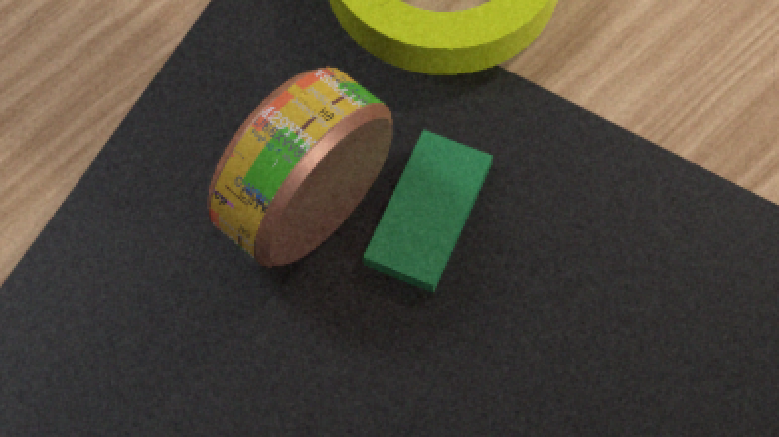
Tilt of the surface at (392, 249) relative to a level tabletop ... 0 deg
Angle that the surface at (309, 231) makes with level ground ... 90 deg
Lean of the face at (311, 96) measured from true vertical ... 72 deg
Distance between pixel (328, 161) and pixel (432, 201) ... 7.8 centimeters
